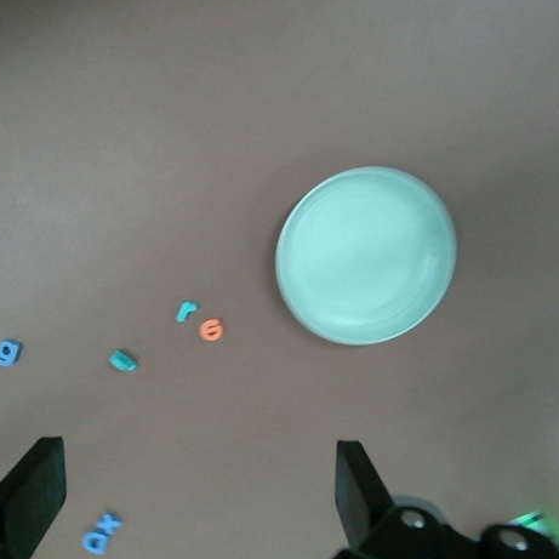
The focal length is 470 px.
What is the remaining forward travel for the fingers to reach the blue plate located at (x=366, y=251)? 38.7 centimetres
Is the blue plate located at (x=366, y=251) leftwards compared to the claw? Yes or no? no
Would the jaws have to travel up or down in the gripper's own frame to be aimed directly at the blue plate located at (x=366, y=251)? up
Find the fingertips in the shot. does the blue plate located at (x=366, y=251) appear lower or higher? higher
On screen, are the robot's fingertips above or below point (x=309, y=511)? above
